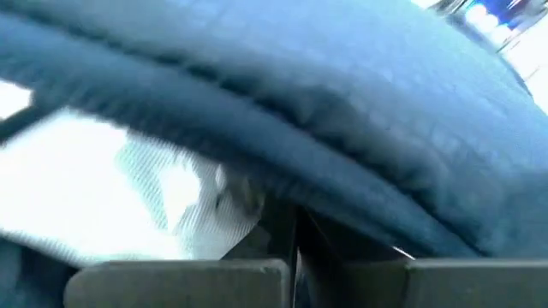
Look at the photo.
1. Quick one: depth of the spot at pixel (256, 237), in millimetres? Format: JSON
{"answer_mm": 67}
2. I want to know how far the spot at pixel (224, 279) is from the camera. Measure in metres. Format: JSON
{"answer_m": 0.034}
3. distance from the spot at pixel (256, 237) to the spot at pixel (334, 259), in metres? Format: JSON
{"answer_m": 0.019}
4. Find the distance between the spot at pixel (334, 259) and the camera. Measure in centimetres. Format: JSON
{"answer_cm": 6.3}
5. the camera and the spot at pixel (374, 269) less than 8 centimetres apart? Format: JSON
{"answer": true}
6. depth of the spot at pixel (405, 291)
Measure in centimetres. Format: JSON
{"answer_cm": 3.6}
